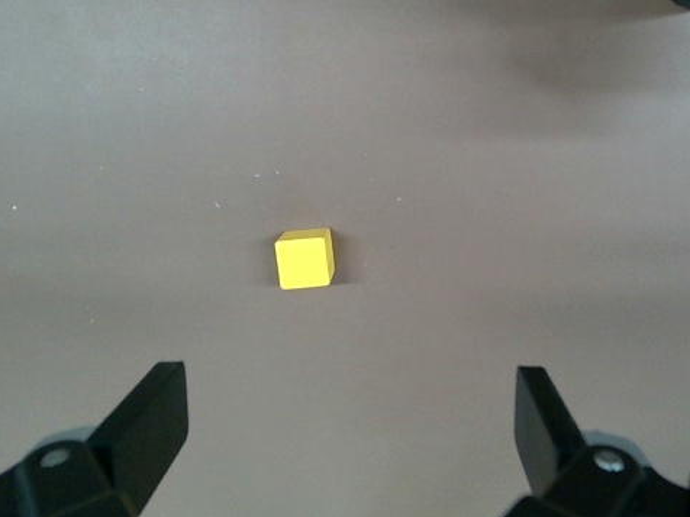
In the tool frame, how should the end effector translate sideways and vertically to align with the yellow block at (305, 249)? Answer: 72 millimetres to the left and 57 millimetres down
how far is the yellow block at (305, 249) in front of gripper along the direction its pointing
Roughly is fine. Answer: ~383 millimetres
